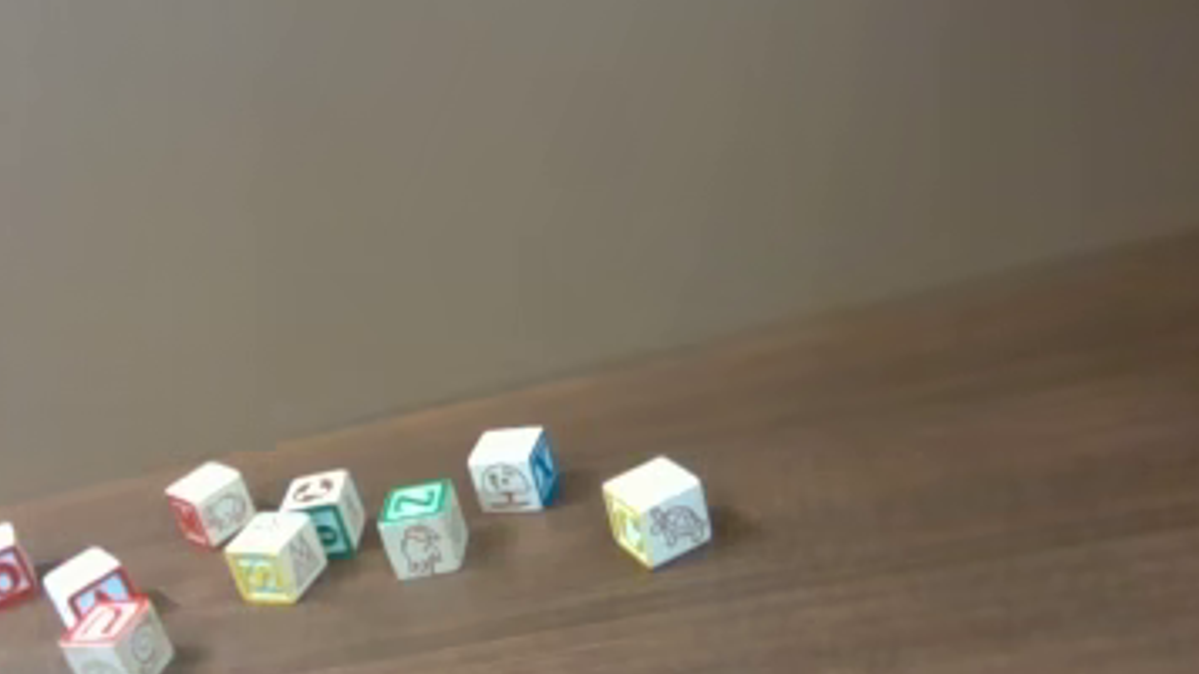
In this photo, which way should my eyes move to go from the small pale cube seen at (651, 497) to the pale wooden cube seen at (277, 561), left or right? left
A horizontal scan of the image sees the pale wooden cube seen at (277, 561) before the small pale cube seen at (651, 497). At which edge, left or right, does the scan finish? right
